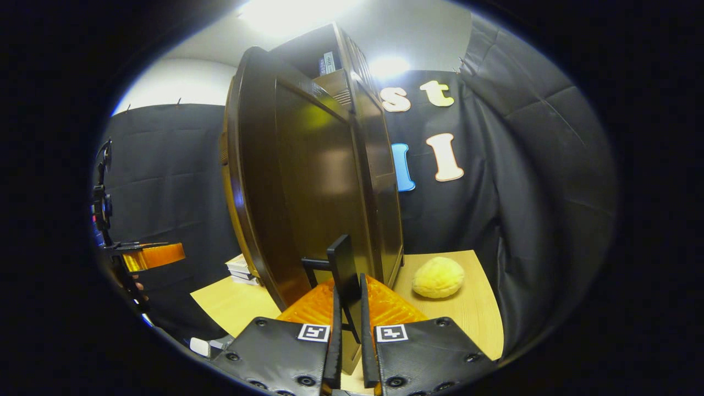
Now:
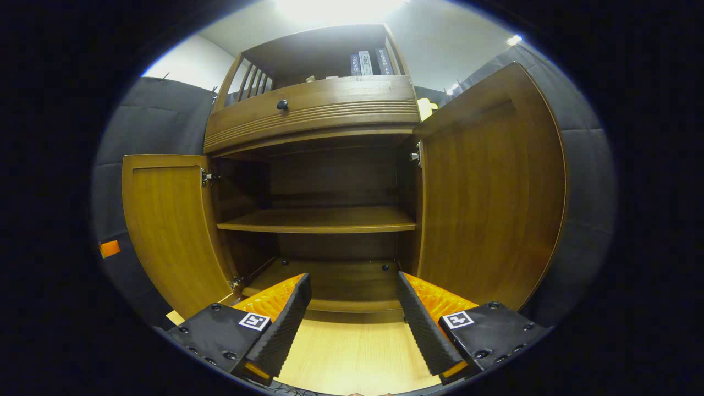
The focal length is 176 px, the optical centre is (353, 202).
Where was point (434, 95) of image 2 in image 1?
[443, 76]
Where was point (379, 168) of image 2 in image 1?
hidden
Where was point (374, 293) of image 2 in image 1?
hidden
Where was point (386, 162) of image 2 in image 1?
hidden
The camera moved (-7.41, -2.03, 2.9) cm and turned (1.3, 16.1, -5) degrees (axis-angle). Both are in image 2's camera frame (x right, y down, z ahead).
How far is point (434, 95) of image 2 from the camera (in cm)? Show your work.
Same point in image 1: (443, 76)
Lens distortion: too large to triangulate
Depth by eye ≈ 71.5 cm
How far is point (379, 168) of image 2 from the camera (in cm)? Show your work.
Same point in image 1: hidden, so can't triangulate
Depth by eye ≈ 61.6 cm
